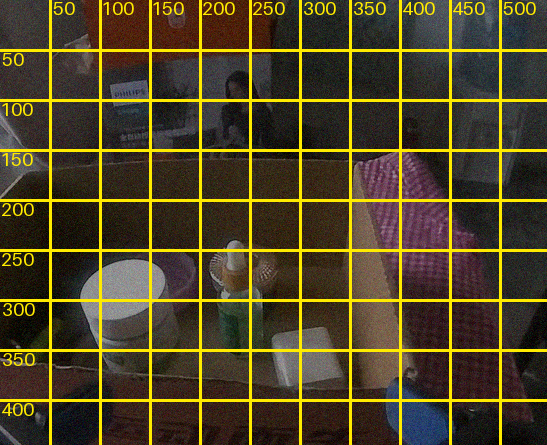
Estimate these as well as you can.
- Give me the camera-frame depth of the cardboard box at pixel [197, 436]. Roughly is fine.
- approximately 193 mm
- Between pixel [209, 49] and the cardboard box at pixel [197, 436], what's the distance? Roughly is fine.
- approximately 856 mm
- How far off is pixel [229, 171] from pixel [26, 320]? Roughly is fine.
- approximately 207 mm
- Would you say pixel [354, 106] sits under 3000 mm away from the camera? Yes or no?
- yes
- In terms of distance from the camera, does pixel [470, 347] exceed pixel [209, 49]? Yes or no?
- no
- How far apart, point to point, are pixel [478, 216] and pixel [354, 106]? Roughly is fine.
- approximately 600 mm
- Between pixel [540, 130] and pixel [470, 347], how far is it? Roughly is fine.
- approximately 1571 mm
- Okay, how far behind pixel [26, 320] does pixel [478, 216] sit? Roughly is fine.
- approximately 969 mm
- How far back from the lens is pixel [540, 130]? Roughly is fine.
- approximately 1467 mm
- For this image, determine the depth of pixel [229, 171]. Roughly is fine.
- approximately 333 mm
